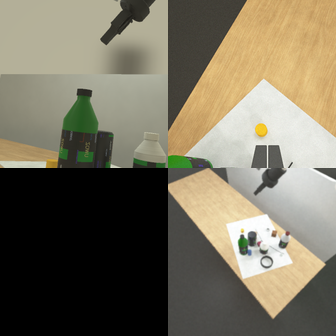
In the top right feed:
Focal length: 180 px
larger camera distance the point at [236, 27] or the cylinder at [261, 130] ... The point at [236, 27]
the point at [196, 8] distance to camera ... 76.9 in
which farther the point at [230, 20] or the point at [249, 157] ... The point at [230, 20]
depth of the point at [283, 41] ... 24.5 in
depth to the point at [319, 70] ... 21.9 in
the point at [276, 42] depth value ... 24.6 in
